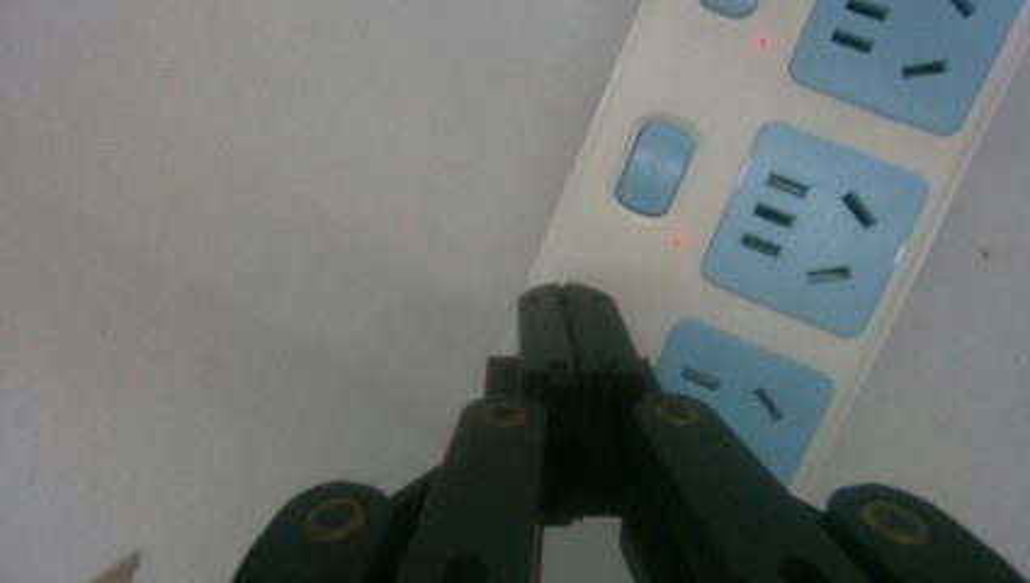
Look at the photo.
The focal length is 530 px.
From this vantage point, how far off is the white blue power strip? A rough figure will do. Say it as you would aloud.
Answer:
Ten centimetres
